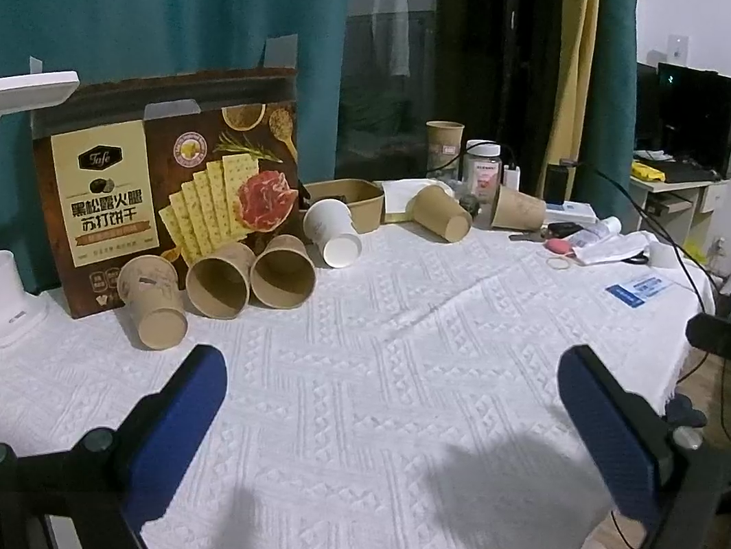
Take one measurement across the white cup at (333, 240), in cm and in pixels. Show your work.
Real size ≈ 10.2 cm
Endpoints: (319, 200), (344, 267)
Size in the image = √((344 - 319)² + (267 - 200)²) = 72 px
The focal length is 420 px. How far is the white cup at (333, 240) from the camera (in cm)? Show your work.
Depth = focal length × real size / size in the image = 420 × 10.2 / 72 = 59.5 cm
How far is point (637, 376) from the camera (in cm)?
36.5
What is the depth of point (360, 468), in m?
0.28
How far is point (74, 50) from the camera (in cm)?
39.0
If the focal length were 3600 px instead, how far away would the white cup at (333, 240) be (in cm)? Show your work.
Depth = focal length × real size / size in the image = 3600 × 10.2 / 72 = 510.0 cm
